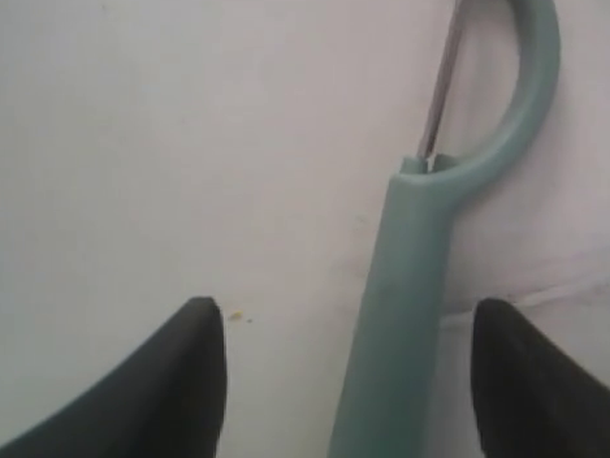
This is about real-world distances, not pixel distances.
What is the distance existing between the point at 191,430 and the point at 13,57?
105mm

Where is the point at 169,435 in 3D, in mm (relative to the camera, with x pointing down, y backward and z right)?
(28, -92, -18)

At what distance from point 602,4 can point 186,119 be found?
0.358ft

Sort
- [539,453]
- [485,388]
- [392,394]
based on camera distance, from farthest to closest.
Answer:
[392,394] > [485,388] > [539,453]

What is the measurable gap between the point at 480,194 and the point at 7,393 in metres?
0.127

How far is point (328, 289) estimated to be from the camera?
0.165m

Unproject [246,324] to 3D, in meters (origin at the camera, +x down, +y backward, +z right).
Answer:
(0.024, -0.166, -0.015)

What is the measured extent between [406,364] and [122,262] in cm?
7.4

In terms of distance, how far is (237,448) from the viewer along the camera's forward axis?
17.0cm

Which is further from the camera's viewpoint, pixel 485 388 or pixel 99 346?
pixel 99 346

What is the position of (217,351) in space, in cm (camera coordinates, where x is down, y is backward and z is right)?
(2.1, -11.6, -1.5)

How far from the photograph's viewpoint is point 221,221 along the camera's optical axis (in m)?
0.163

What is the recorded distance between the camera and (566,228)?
0.534 feet

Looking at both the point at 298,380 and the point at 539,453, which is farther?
the point at 298,380

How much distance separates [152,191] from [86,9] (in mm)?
47

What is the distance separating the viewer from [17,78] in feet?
0.521

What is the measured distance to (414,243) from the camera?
151 mm

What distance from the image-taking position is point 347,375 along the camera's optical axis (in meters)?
0.157

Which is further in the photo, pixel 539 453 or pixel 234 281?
pixel 234 281

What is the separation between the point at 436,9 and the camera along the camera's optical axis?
15.7 cm

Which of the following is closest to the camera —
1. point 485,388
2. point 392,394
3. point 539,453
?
point 539,453

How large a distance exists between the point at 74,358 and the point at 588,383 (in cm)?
12.4

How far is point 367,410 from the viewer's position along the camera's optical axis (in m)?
0.151
